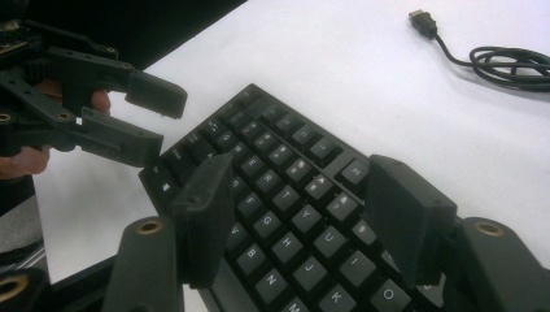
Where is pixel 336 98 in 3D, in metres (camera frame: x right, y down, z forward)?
(0.054, -0.050, 0.244)

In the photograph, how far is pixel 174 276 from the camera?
51 mm

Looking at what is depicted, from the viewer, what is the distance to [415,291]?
0.126 metres

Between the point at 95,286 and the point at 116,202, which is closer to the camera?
the point at 95,286

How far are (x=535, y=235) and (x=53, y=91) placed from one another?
0.309 meters

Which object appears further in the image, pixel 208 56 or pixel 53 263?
pixel 208 56

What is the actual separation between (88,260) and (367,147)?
8.92 inches

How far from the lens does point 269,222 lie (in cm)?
16.7

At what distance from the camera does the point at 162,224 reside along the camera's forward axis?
0.067 meters

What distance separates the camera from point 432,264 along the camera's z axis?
74 millimetres

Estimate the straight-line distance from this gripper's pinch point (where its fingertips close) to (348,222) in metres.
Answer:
0.060

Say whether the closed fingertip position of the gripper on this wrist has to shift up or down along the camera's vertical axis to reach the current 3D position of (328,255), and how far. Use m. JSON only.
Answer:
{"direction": "down", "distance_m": 0.045}

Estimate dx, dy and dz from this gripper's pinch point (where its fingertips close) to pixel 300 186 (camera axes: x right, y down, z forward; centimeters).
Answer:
(0.7, 1.3, 6.5)

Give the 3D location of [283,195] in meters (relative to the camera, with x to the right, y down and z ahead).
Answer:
(0.005, 0.024, 0.174)

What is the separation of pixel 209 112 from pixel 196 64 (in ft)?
0.323

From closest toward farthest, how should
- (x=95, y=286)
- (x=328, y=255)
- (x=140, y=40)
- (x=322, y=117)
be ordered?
(x=95, y=286) < (x=328, y=255) < (x=322, y=117) < (x=140, y=40)

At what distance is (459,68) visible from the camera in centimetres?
22.5

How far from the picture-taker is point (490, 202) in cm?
15.9

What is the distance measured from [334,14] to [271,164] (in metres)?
0.226

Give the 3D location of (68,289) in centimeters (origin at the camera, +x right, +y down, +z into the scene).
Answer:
(-4.1, 2.7, 5.6)

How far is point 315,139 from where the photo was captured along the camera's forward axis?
0.643 feet

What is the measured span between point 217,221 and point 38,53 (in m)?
0.189

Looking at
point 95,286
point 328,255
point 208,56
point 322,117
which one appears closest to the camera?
point 95,286

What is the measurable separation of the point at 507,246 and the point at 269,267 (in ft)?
0.372

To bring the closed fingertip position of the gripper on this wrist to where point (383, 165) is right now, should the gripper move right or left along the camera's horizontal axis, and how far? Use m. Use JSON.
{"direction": "right", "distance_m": 0.027}

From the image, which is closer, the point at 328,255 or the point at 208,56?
the point at 328,255

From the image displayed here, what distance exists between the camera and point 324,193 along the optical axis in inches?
6.57
